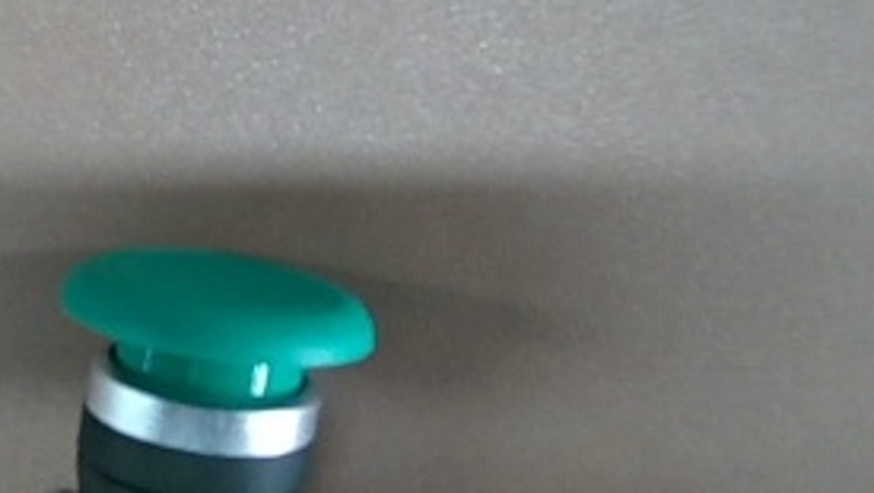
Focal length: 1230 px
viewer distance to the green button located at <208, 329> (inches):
5.7
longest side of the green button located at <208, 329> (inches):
1.5
